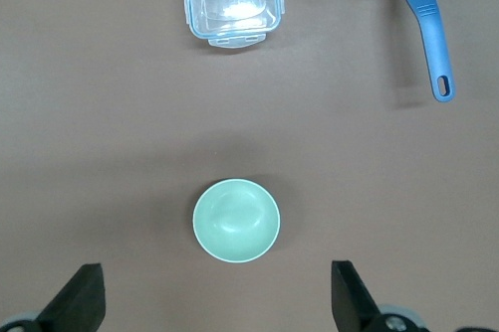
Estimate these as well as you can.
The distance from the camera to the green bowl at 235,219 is 639 mm.
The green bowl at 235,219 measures 138 mm across.
